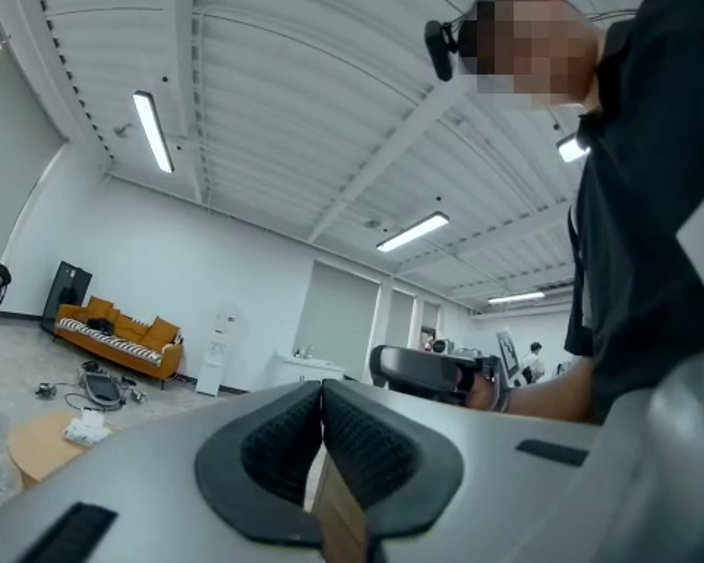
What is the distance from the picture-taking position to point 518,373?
0.640ft

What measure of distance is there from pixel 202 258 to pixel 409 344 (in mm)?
4376

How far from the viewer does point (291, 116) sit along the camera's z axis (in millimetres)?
1639

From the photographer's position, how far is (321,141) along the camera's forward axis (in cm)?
189.5

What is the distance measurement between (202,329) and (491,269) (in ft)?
16.46

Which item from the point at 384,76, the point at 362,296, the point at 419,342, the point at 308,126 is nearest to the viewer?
the point at 384,76

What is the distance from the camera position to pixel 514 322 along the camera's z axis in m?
4.72

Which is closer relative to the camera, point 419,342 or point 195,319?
point 195,319

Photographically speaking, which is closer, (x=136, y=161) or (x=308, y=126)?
(x=308, y=126)

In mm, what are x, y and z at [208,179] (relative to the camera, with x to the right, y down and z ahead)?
(-2040, -1501, 2593)

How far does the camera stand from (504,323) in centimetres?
496.3

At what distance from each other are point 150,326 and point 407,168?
3.81 meters

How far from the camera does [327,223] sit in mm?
3001

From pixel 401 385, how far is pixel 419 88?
6.317 ft

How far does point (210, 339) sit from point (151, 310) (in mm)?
1082

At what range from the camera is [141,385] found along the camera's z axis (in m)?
1.71

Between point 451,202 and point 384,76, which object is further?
point 451,202

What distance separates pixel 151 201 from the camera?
2.60 metres

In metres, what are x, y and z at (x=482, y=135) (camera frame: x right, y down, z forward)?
(1.132, -1.212, 1.545)

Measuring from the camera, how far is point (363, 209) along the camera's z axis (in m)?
2.91

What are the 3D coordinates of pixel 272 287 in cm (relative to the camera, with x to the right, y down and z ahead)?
(-128.0, 9.8, 341.7)

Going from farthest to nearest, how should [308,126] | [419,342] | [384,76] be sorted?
1. [419,342]
2. [308,126]
3. [384,76]

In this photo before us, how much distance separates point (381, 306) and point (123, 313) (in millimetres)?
4533
